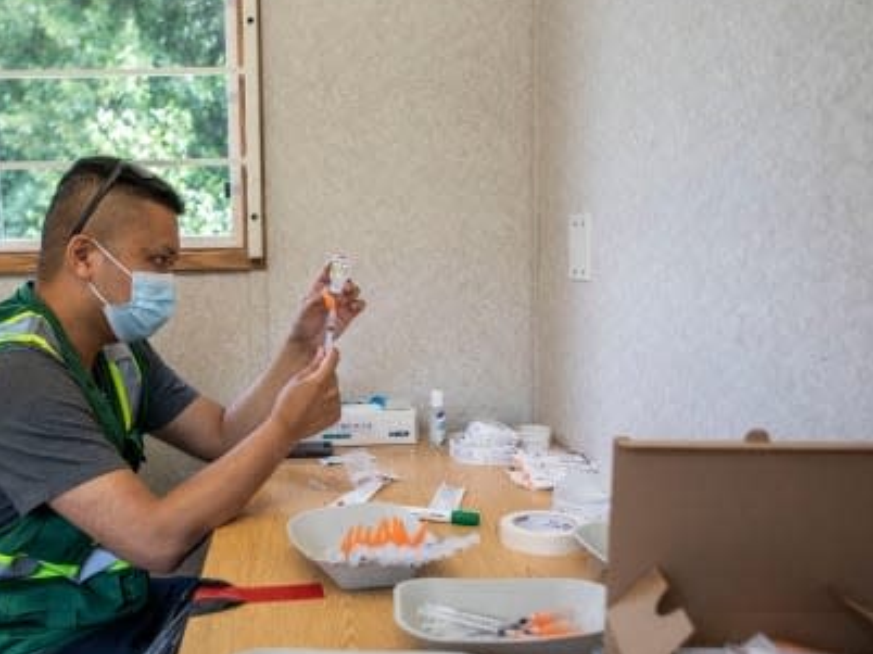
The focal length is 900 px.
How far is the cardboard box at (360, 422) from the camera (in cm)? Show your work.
Endpoints: (315, 437), (418, 437)
True size ≈ 23.1 cm
Apparent size = 418 − 315 = 103 px
Depth = focal length × true size ÷ apparent size = 900 × 23.1 ÷ 103 = 201.8 cm
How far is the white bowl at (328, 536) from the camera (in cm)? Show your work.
Endpoints: (287, 529), (420, 522)
True size ≈ 19.2 cm
Apparent size = √((420 − 287)² + (529 − 522)²) = 133 px
Depth = focal length × true size ÷ apparent size = 900 × 19.2 ÷ 133 = 129.9 cm
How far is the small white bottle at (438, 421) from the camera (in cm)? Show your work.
Endpoints: (437, 388), (437, 446)
True size ≈ 13.2 cm
Apparent size = 446 − 388 = 58 px
Depth = focal length × true size ÷ apparent size = 900 × 13.2 ÷ 58 = 204.8 cm
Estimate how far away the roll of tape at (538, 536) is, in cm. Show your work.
Endpoints: (498, 533), (576, 533)
True size ≈ 11.1 cm
Apparent size = 576 − 498 = 78 px
Depth = focal length × true size ÷ apparent size = 900 × 11.1 ÷ 78 = 128.1 cm
